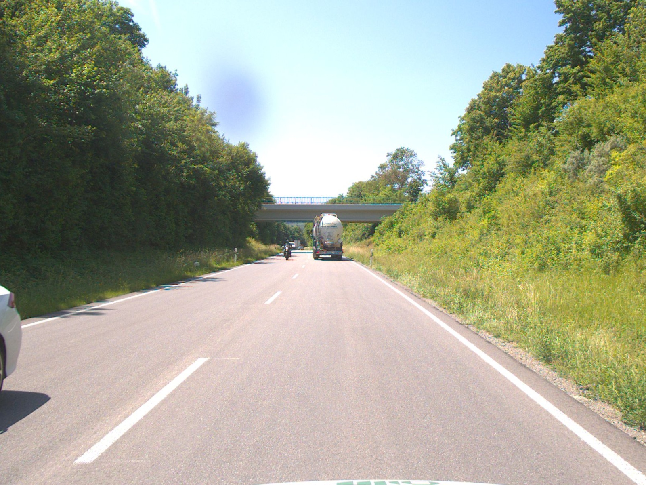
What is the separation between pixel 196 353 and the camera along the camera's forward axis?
8956mm

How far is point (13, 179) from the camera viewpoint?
2203cm

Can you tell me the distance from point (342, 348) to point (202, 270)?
79.6 ft

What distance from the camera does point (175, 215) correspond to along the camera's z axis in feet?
146

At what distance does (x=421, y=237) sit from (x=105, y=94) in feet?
122

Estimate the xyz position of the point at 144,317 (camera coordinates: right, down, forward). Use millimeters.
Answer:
(-3629, 1455, 13468)

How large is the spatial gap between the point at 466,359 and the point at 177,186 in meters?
37.3

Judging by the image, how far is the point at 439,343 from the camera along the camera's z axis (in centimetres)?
1001

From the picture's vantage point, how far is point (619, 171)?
22.1m

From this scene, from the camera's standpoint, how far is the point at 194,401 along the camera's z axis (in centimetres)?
638

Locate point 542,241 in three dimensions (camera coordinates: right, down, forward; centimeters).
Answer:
(817, -5, 2395)

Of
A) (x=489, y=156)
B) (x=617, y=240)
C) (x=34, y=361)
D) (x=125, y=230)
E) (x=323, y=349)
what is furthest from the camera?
(x=489, y=156)

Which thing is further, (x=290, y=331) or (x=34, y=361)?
(x=290, y=331)

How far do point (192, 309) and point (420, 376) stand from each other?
841 cm

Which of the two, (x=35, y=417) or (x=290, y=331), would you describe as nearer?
(x=35, y=417)

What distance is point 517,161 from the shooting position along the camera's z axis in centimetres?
4913

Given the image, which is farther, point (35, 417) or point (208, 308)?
point (208, 308)

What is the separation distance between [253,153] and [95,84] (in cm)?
4965

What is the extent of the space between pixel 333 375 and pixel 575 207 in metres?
17.9

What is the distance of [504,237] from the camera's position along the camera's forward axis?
30336mm

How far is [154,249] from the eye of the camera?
38729 millimetres

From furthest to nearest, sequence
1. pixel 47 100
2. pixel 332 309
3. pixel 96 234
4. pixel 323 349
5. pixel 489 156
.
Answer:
pixel 489 156
pixel 96 234
pixel 47 100
pixel 332 309
pixel 323 349

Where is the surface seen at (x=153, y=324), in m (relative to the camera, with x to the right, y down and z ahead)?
(-3.12, 1.45, 12.20)
